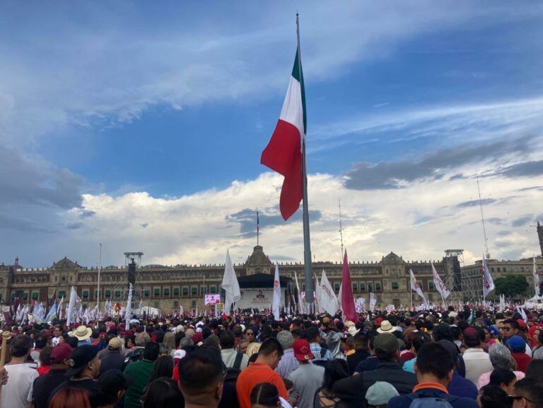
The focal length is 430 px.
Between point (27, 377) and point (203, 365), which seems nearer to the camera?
point (203, 365)

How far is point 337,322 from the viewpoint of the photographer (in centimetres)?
1166

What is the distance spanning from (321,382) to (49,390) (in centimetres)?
320

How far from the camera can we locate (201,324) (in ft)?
42.5

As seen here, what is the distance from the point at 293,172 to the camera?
12.8 meters

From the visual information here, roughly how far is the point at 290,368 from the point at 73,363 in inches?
115

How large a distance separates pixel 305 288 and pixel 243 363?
21.7 ft

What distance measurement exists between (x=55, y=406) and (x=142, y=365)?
2.51 metres

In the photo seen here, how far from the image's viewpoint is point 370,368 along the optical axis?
5.30 metres

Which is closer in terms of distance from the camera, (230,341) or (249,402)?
(249,402)

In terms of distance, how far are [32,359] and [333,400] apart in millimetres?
6363

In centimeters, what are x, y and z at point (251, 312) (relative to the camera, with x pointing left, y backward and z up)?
(226, -4794, -1215)

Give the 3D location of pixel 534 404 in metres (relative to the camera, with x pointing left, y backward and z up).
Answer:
(-1.85, -3.02, -1.41)

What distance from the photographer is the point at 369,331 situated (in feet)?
25.4

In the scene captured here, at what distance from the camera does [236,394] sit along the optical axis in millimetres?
3910

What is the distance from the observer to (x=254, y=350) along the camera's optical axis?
6875 mm

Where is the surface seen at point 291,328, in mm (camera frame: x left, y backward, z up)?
(-488, -10359, -3002)

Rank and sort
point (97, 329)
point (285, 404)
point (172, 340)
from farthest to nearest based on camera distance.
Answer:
point (97, 329) > point (172, 340) > point (285, 404)

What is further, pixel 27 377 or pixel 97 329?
pixel 97 329

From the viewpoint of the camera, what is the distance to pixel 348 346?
7070mm

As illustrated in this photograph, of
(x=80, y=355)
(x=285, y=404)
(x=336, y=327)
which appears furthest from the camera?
(x=336, y=327)

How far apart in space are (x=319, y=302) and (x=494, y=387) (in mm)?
17392

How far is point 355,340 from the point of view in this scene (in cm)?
629
